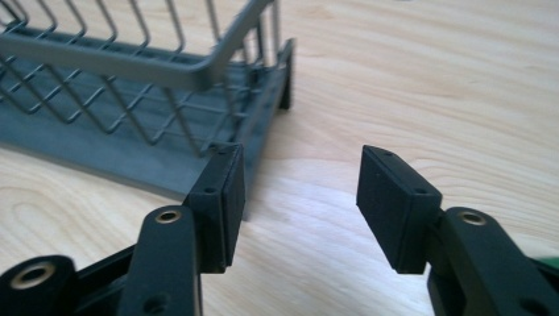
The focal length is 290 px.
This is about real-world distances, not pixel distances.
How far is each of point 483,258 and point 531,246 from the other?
0.460 ft

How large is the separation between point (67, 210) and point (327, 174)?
162 mm

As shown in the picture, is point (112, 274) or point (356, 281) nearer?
point (112, 274)

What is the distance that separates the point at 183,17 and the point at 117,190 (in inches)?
8.18

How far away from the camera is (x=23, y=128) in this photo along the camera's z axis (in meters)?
0.189

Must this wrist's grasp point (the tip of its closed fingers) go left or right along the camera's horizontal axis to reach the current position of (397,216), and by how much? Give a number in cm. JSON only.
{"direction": "right", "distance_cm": 2.3}

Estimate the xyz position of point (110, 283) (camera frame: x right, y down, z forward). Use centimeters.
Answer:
(-3.8, 2.9, 6.5)

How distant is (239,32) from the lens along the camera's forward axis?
3.91 inches

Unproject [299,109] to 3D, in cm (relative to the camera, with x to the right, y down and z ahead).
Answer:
(1.6, -3.6, 21.6)

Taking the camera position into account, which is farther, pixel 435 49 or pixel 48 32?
pixel 435 49

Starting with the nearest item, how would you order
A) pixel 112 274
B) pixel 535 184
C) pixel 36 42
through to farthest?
pixel 112 274 < pixel 36 42 < pixel 535 184

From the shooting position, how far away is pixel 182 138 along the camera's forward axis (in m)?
0.172

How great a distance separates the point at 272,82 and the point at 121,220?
0.394 ft

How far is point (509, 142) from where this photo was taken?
7.58 inches

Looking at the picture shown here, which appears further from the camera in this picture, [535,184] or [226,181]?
[535,184]

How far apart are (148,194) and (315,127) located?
0.120m

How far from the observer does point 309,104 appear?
21.8 cm

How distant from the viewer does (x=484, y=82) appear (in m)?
0.227

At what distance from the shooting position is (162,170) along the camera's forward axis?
16.7cm

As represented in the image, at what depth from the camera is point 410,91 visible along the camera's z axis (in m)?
0.224

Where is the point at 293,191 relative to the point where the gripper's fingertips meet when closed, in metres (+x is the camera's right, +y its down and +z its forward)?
(0.000, 0.014, 0.064)

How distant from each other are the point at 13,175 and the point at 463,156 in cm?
29.8

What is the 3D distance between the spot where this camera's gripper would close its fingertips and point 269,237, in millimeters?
63

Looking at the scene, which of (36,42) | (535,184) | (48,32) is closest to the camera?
(36,42)

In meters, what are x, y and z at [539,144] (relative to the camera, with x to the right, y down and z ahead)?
(0.176, -0.009, 0.191)

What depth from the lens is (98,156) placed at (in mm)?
175

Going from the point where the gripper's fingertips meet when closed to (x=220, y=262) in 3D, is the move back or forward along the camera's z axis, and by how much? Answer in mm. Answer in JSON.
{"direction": "back", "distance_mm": 35}
